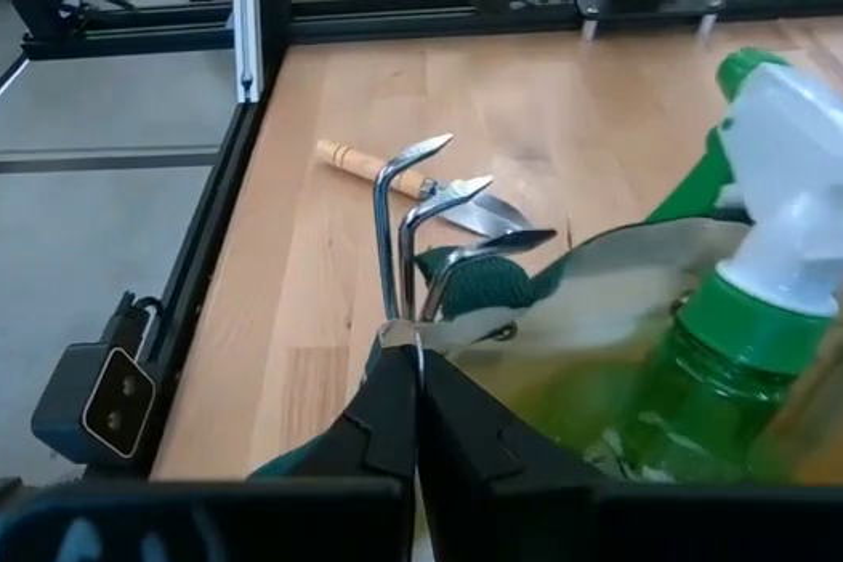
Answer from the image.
What's the fingertip-to-target distance if the target is the green spray bottle at x=797, y=144 (mm)? approx. 145 mm
